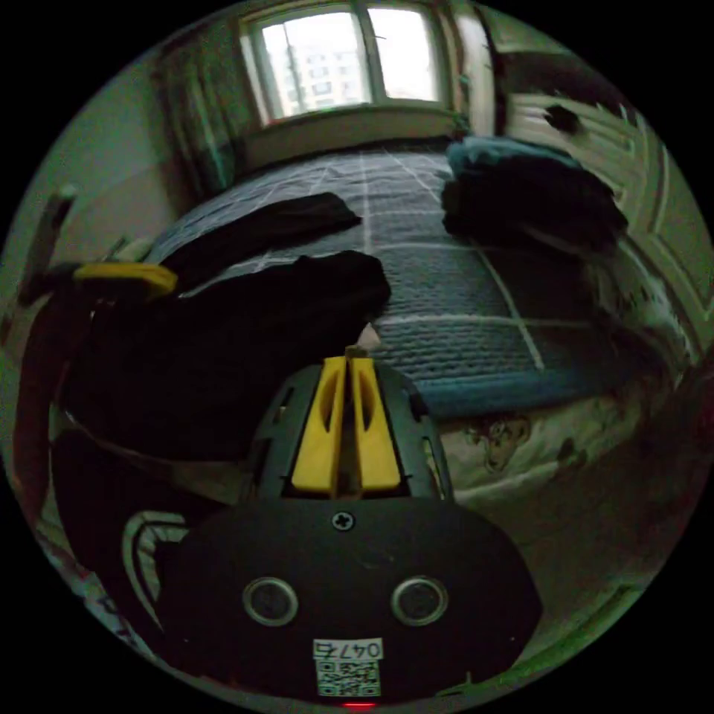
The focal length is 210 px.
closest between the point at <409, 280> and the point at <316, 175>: The point at <409, 280>
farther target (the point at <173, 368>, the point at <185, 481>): The point at <173, 368>
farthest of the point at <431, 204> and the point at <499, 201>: The point at <431, 204>
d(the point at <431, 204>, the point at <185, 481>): 85.5cm
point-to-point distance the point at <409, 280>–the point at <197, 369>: 37.0cm
